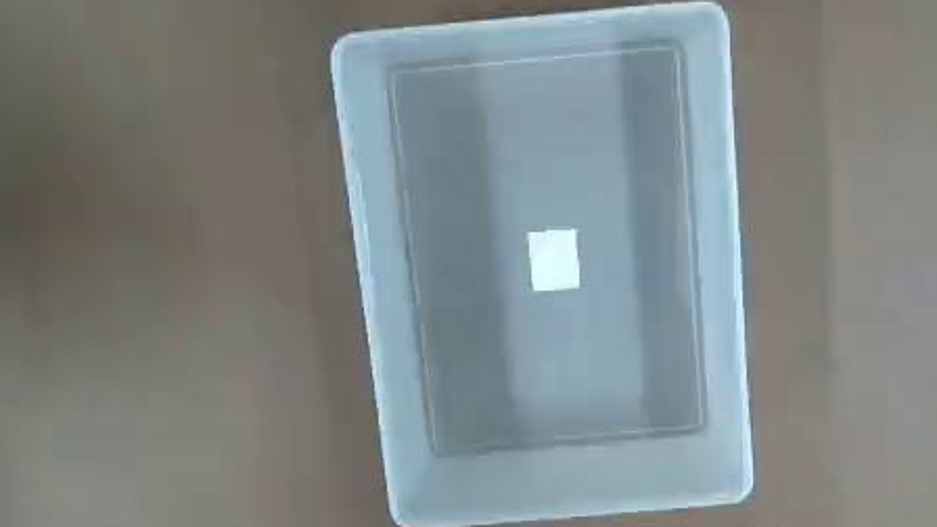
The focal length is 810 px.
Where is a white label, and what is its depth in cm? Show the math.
Location: (551, 247)
Opposite edges: (551, 231), (556, 289)
Apparent span = √((556 - 551)² + (289 - 231)²) = 58 px
Actual span ≈ 4.4 cm
Depth = focal length × actual span / apparent span = 810 × 4.4 / 58 = 61.4 cm
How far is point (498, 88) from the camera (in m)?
0.59
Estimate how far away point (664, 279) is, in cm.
61.0
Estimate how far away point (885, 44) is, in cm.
58.0
